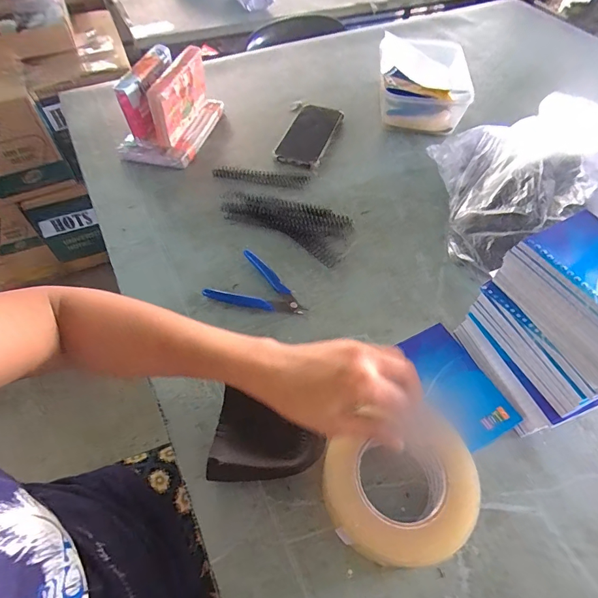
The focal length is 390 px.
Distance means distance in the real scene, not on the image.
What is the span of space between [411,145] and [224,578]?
0.71 m

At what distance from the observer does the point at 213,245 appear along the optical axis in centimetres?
56.8

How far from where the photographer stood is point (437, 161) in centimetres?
65.9

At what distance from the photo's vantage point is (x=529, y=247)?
0.32 m

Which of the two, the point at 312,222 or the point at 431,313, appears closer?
the point at 431,313

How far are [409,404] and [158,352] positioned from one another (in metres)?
0.20

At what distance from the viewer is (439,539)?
31.1 cm

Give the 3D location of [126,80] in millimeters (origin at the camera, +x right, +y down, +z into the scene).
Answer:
(-297, -377, 679)

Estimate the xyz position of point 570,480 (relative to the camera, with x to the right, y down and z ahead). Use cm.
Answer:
(26.7, 17.9, 38.8)

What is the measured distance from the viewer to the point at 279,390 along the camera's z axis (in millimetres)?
281

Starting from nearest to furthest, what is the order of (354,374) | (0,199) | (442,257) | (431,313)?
(354,374)
(431,313)
(442,257)
(0,199)

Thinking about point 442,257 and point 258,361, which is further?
point 442,257

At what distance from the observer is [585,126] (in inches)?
21.21

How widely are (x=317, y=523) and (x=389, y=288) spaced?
287 mm

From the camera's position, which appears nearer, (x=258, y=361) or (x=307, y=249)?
(x=258, y=361)

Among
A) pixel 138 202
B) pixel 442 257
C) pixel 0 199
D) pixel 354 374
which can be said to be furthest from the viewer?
pixel 0 199

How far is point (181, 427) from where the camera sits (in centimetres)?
41.2

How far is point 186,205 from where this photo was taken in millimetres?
626

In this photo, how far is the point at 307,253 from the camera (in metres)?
0.55

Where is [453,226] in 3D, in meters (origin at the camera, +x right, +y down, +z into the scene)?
(0.218, -0.103, 0.556)

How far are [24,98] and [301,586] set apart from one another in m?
1.49

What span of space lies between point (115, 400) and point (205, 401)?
46.65 inches

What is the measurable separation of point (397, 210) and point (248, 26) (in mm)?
1249
